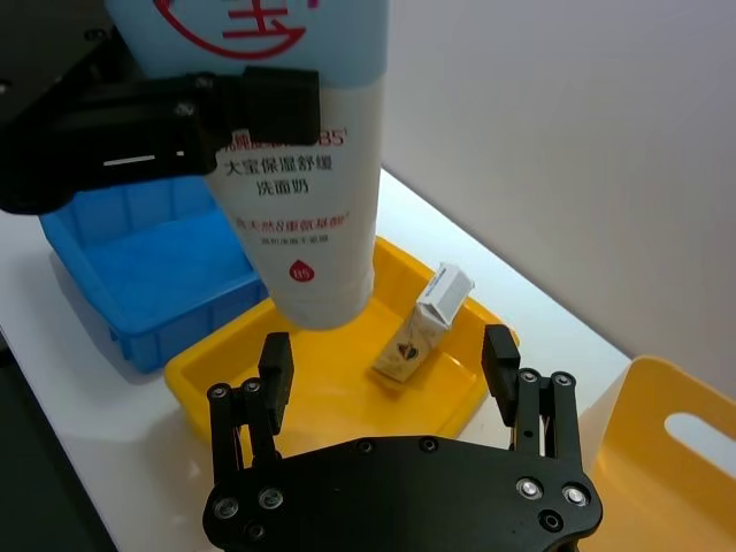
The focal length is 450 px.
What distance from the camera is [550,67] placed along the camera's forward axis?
1.516ft

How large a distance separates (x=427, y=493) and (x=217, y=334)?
26.0 centimetres

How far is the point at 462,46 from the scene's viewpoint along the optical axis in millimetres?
515

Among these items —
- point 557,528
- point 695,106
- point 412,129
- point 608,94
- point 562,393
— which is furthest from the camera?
point 412,129

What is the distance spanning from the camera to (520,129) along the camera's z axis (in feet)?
1.685

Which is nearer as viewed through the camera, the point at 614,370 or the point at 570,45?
the point at 570,45

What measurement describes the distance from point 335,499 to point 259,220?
0.283ft

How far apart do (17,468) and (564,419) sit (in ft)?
3.359

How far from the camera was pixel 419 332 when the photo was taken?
36.1 cm

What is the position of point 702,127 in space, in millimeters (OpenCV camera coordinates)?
(297, -133, 399)

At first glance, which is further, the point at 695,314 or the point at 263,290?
the point at 695,314

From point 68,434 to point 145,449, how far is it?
57mm

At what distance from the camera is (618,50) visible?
41.7 centimetres

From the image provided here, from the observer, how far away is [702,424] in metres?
0.471

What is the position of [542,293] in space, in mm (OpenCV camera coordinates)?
(213, 23, 556)

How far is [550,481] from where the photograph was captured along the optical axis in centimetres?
10.6

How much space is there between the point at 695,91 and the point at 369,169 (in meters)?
0.401

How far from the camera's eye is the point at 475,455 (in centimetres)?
11.3

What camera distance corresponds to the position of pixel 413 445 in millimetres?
116

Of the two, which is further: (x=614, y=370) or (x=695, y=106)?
(x=614, y=370)

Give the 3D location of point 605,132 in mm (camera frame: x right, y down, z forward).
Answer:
(239, -145, 455)

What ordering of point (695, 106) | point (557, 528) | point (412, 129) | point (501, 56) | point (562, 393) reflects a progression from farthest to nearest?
1. point (412, 129)
2. point (501, 56)
3. point (695, 106)
4. point (562, 393)
5. point (557, 528)

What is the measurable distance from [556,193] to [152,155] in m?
0.498
